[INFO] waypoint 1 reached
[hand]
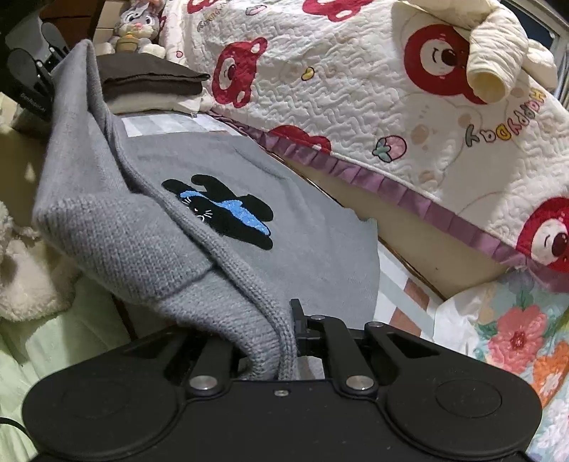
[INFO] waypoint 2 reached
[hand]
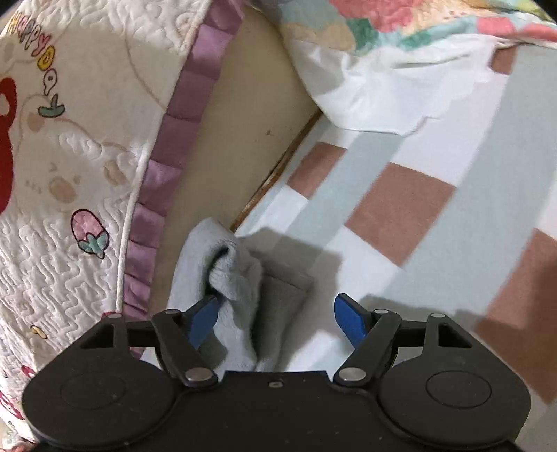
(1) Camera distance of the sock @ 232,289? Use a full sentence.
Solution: In this image, the depth of the sock @ 232,289 is roughly 5.8 inches.
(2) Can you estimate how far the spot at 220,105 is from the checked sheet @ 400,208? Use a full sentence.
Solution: The distance from the checked sheet @ 400,208 to the spot at 220,105 is 9.5 inches.
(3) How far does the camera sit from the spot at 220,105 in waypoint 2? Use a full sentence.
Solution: Along the camera's viewing axis, the spot at 220,105 in waypoint 2 is 11.1 inches out.
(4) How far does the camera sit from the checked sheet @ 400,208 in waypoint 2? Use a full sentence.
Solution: The depth of the checked sheet @ 400,208 in waypoint 2 is 6.6 inches.
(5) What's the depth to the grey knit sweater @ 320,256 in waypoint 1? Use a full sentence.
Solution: By my estimate, the grey knit sweater @ 320,256 in waypoint 1 is 16.5 inches from the camera.
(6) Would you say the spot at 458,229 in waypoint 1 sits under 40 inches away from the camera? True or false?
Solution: True
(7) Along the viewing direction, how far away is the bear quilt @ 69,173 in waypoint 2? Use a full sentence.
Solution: From where the picture was taken, the bear quilt @ 69,173 in waypoint 2 is about 10.2 inches away.
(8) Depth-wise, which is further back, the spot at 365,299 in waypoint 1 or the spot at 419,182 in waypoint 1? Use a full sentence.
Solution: Of the spot at 365,299 in waypoint 1 and the spot at 419,182 in waypoint 1, the one farther from the camera is the spot at 419,182 in waypoint 1.
